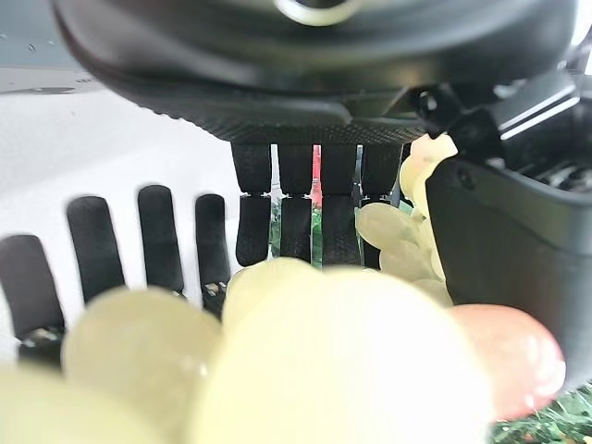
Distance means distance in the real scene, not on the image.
direct distance the spot at <328, 203>–the spot at <255, 117>: 6.6 cm
dist the spot at <460, 259> to the spot at <240, 300>: 5.8 cm
distance from camera to the spot at <255, 117>: 6.1 cm
